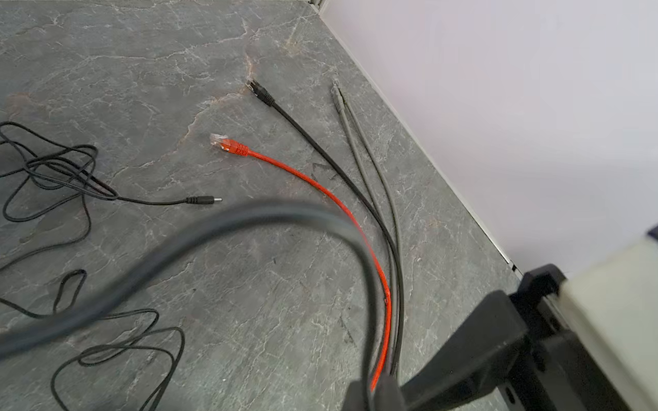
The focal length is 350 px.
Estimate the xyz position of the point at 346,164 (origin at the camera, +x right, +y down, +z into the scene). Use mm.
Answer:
(29, -56, 510)

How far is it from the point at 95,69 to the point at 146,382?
294 millimetres

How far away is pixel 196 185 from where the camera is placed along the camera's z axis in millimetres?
380

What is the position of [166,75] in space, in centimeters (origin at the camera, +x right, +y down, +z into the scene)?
(-18.5, -14.1, 42.6)

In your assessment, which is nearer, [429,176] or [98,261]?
[98,261]

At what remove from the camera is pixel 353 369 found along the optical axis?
369 mm

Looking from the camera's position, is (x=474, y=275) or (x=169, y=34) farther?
(x=474, y=275)

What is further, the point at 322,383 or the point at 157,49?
the point at 157,49

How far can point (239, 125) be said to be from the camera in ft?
1.46

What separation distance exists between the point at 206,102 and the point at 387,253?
0.952ft

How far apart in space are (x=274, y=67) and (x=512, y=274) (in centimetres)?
51.9

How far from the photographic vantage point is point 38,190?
0.31 meters

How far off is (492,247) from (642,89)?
0.32m

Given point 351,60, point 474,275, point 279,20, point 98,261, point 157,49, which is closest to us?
point 98,261

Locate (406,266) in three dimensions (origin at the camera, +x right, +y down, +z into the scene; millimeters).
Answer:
(109, 78, 475)

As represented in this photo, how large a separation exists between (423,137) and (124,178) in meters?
0.53

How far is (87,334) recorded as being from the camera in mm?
282

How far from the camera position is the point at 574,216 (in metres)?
0.59

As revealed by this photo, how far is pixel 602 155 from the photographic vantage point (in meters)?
0.53

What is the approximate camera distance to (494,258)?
1.949 ft

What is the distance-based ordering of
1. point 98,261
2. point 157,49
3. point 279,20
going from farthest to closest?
1. point 279,20
2. point 157,49
3. point 98,261

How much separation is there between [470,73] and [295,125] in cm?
34.2

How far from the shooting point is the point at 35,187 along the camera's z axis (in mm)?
311
